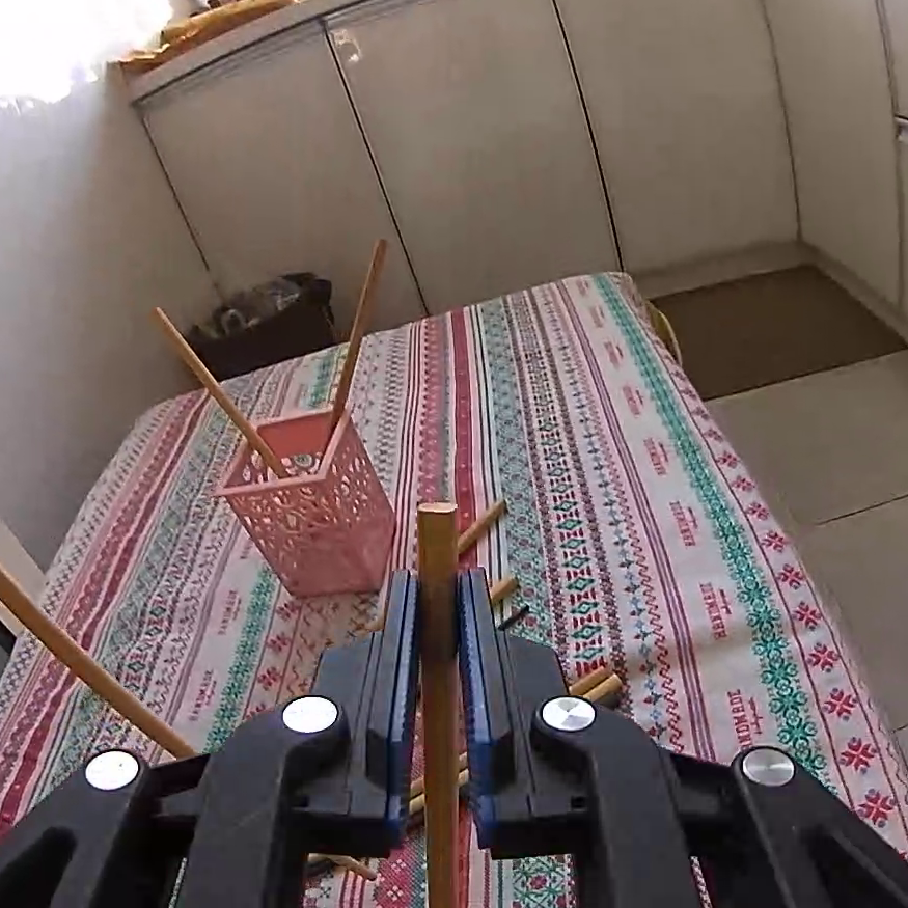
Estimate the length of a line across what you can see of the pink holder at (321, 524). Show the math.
Physical span: about 12.5 cm
Edge pixels: (266, 420), (346, 591)
Span in pixels = sqrt((346 - 266)^2 + (591 - 420)^2) = 189 px
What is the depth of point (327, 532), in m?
0.377
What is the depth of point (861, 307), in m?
1.003
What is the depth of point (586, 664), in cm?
30.2
